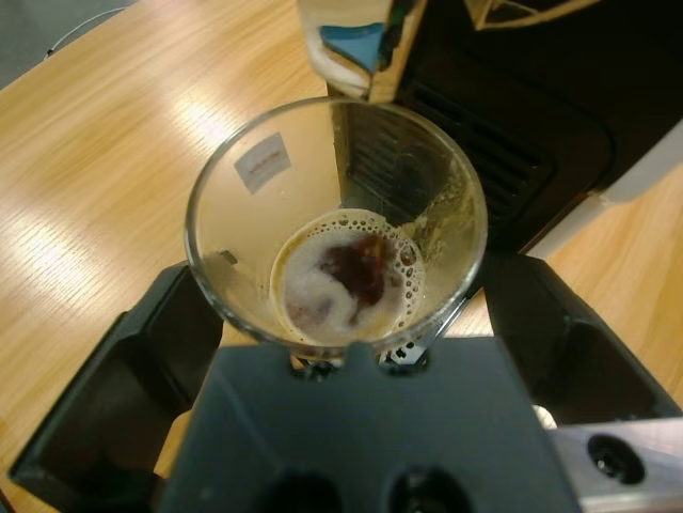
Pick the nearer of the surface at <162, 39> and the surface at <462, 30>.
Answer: surface at <462, 30>
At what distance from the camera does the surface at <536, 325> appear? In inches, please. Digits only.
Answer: 3.3
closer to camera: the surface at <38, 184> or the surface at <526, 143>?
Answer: surface at <526, 143>
